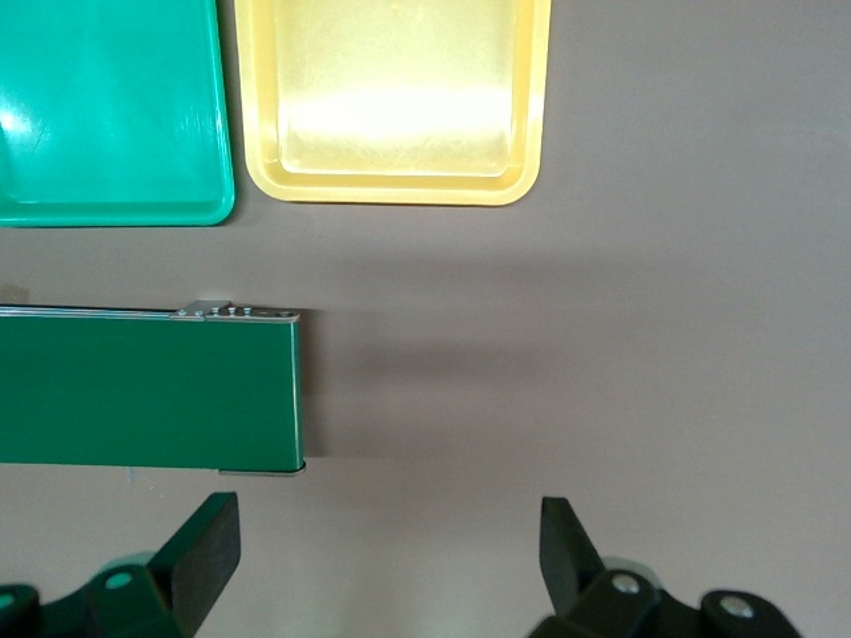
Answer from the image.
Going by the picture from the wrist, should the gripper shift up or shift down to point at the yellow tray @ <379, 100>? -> up
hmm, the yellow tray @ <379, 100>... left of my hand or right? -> left
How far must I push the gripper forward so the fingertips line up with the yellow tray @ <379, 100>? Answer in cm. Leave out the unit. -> 33.6
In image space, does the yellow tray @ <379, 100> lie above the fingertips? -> yes
